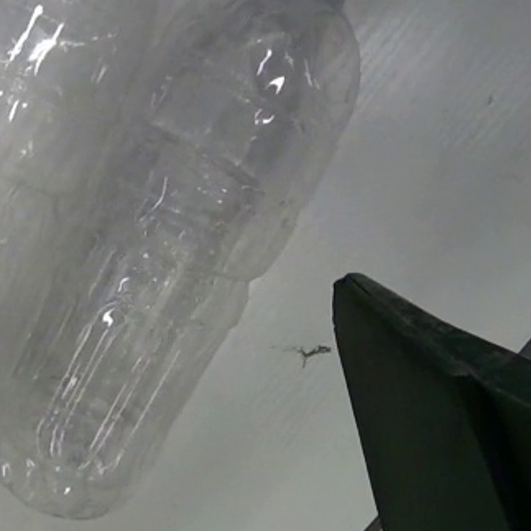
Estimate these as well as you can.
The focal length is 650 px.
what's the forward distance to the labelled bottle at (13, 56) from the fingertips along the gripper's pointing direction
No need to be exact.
71 mm

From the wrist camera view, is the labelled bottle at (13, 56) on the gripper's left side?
Yes

